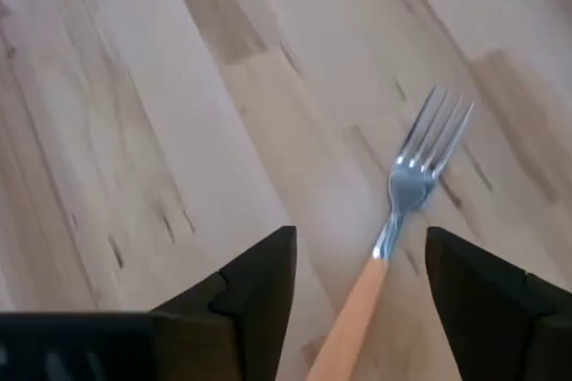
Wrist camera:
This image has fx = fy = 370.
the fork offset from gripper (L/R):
Right: 4.5 cm
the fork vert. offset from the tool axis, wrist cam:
Up: 0.7 cm
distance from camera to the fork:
19.5 cm
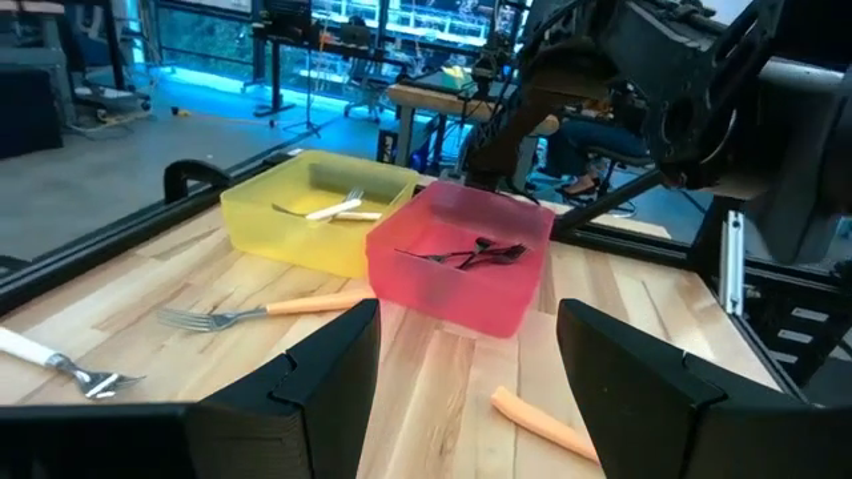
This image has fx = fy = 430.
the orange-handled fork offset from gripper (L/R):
Left: 22.7 cm
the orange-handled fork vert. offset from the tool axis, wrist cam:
Down: 14.7 cm
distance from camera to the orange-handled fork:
39.6 cm
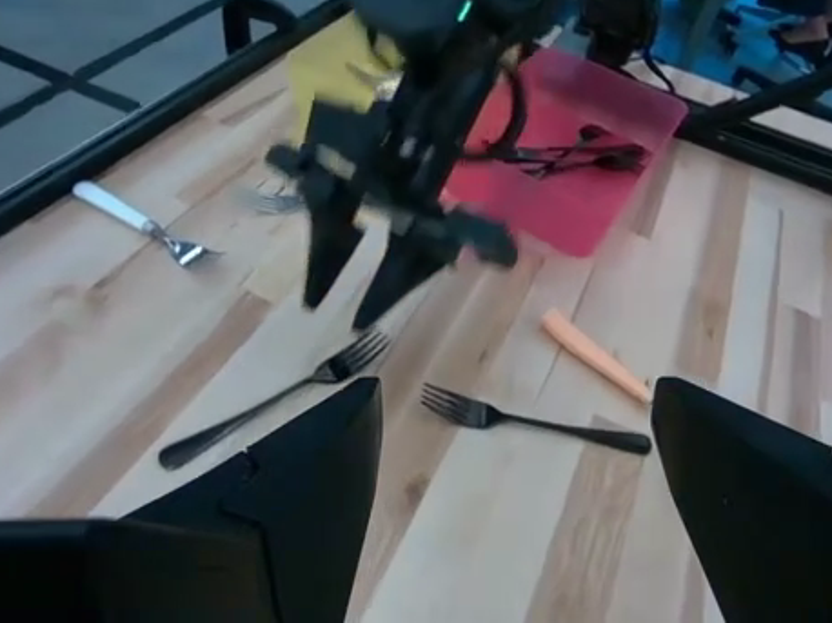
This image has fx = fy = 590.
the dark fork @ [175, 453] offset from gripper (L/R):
Left: 20.1 cm
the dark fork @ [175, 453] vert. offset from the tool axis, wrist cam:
Down: 16.9 cm
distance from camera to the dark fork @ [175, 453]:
38.4 cm
